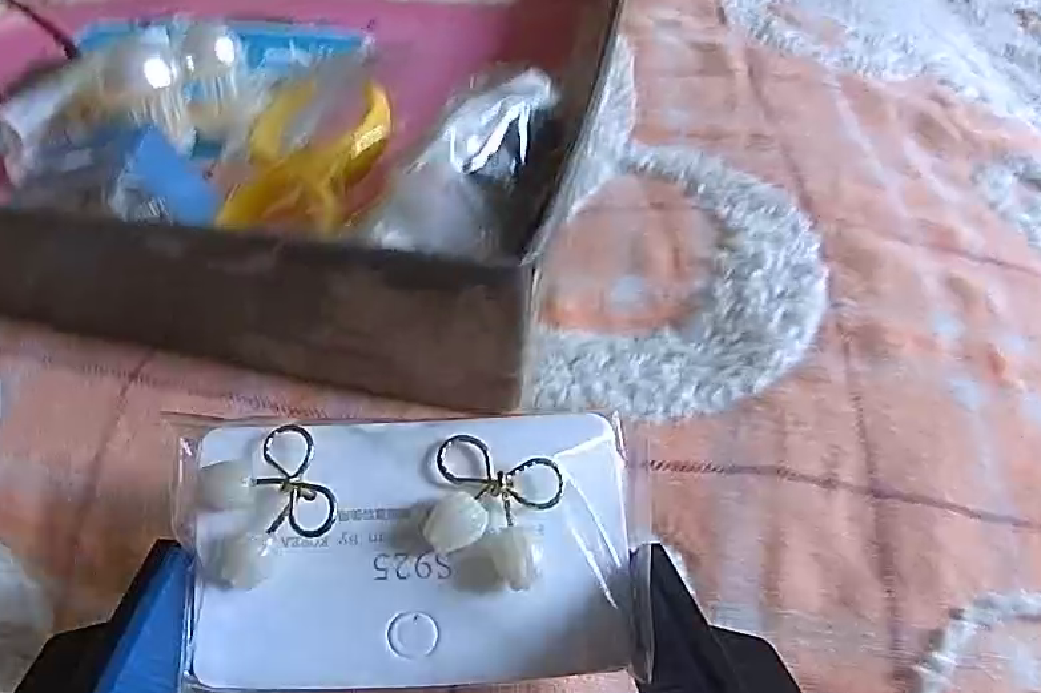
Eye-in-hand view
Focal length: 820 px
Ignoring left and right, is the box located at [404, 325] up or down from the earring card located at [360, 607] in the picture?
up
In which direction, left or right, would the earring card need to slide to be horizontally centred in this wrist-camera image?
right
Does the earring card span more than 7 cm in width? Reply YES or NO.
NO
